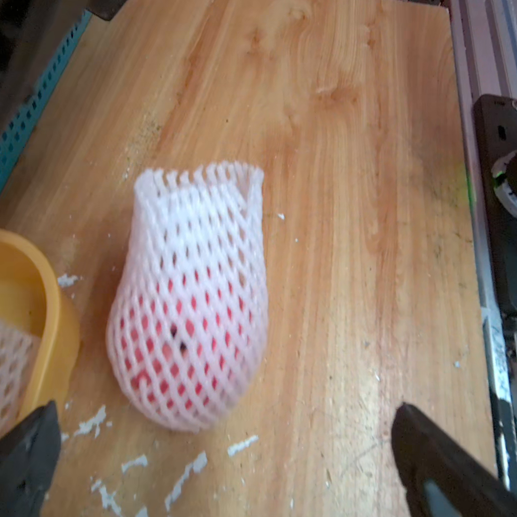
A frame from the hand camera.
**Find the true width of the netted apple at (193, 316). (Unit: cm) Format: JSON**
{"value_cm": 6.9}

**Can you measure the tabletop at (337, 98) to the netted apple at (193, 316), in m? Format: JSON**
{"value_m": 0.261}

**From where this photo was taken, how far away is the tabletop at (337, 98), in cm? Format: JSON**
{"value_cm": 31.5}

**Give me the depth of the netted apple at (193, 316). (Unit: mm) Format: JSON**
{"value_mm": 137}

